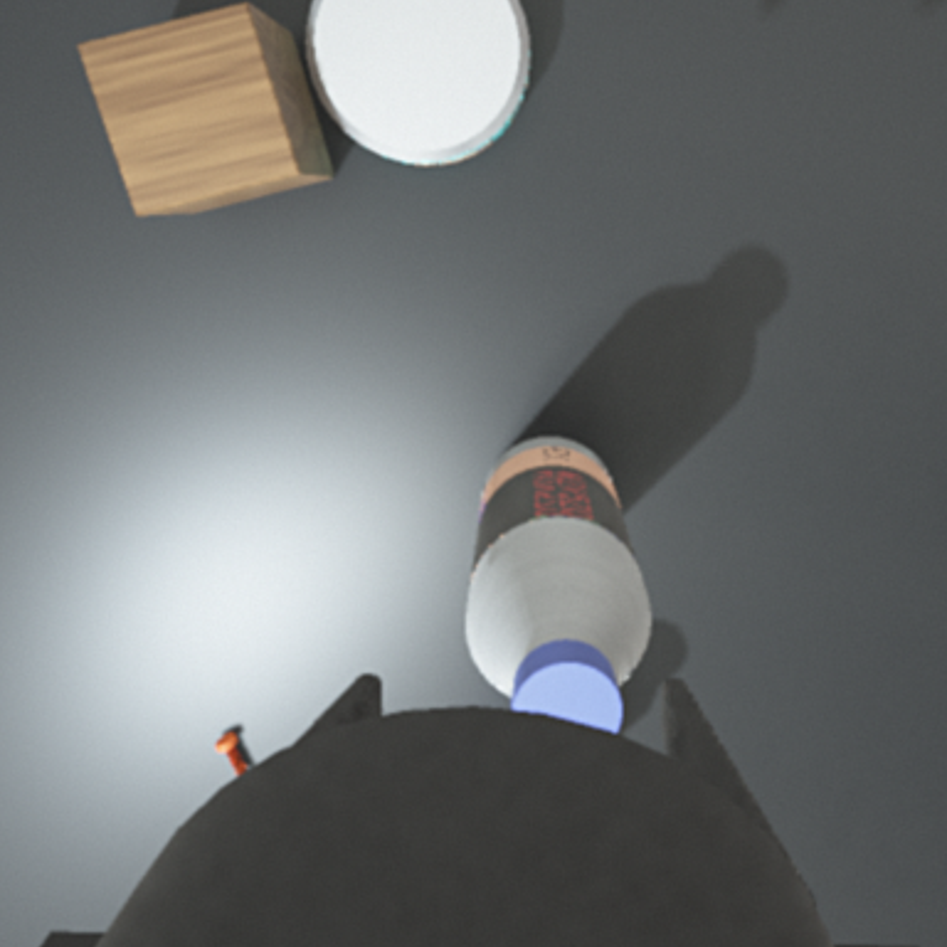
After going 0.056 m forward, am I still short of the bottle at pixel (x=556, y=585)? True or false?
true
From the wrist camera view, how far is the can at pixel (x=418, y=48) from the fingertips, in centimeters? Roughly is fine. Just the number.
26
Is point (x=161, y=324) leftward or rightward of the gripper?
left
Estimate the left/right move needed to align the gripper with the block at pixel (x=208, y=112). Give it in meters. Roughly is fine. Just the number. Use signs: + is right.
-0.12
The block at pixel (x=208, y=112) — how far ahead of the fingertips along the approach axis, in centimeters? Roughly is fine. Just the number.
17
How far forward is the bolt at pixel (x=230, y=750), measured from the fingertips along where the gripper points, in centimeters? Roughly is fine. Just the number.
23
